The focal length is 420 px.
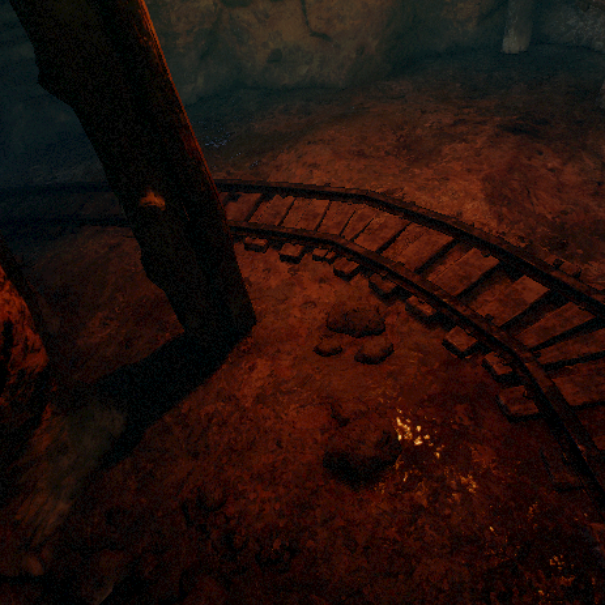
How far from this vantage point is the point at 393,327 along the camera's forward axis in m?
3.33

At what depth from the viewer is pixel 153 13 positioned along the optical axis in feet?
19.1

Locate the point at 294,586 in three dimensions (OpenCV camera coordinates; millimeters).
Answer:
(-52, 1394, 2156)

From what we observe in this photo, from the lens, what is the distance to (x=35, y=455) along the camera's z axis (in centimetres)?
225

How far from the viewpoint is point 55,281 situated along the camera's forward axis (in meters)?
4.01

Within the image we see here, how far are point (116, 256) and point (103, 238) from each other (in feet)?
1.44

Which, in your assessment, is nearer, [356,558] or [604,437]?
[356,558]

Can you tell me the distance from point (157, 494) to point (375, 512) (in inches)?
53.9

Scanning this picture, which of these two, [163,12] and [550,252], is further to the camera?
[163,12]

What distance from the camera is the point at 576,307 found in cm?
305

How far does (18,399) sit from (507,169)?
14.2 feet

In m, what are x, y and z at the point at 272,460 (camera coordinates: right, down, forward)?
(-0.20, 0.95, 2.60)

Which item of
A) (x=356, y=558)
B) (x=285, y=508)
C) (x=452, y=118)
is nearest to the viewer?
(x=356, y=558)

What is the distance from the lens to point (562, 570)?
85.9 inches

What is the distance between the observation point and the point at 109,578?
7.50 ft

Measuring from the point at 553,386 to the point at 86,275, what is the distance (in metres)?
4.01

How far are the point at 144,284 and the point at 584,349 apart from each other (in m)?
3.54

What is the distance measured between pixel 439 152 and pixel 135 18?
11.7 feet

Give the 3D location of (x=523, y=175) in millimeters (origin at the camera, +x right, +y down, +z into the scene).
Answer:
(2032, -1195, 4069)

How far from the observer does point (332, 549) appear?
2.21m

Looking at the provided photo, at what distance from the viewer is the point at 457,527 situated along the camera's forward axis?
2319mm

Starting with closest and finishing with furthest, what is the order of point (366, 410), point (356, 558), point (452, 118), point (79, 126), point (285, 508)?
1. point (356, 558)
2. point (285, 508)
3. point (366, 410)
4. point (452, 118)
5. point (79, 126)

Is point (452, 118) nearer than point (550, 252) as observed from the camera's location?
No
